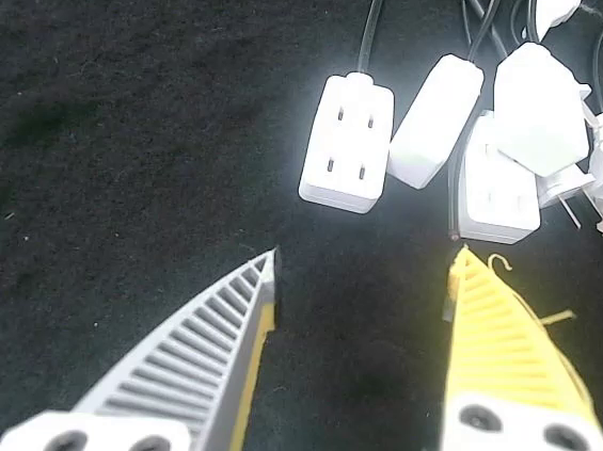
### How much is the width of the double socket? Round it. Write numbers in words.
one inch

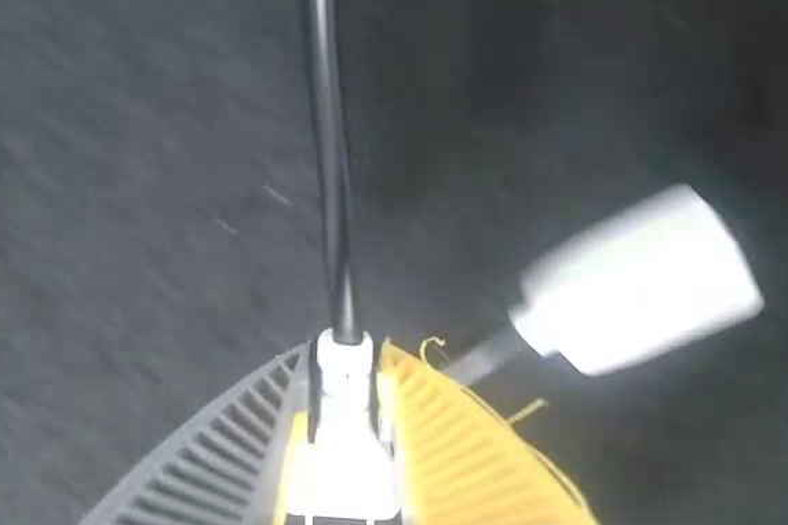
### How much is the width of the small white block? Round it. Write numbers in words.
two inches

